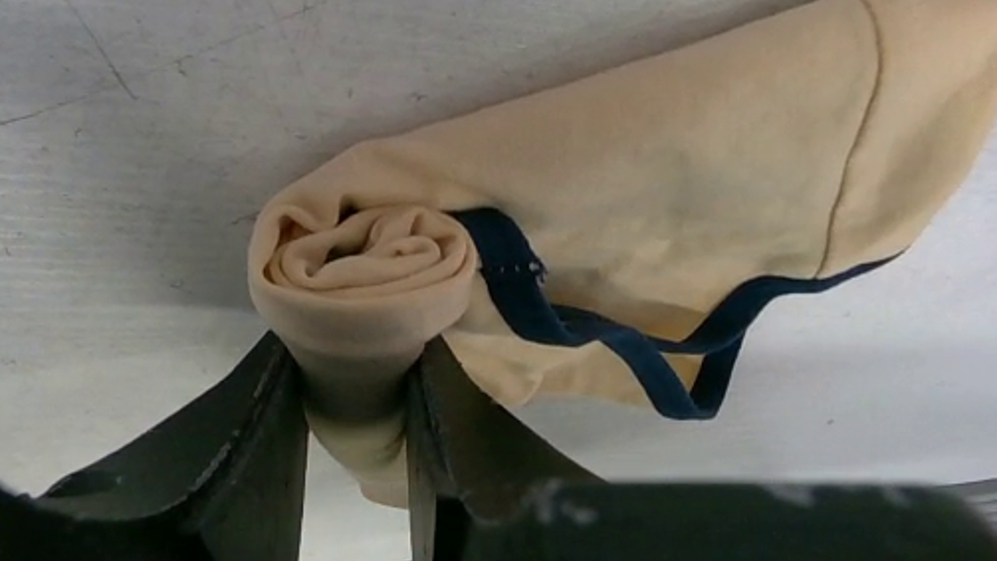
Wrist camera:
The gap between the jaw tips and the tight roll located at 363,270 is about 3.7 centimeters.
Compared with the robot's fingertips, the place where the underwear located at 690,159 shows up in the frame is higher.
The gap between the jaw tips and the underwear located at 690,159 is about 6.6 centimeters.
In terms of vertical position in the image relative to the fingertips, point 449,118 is further up.
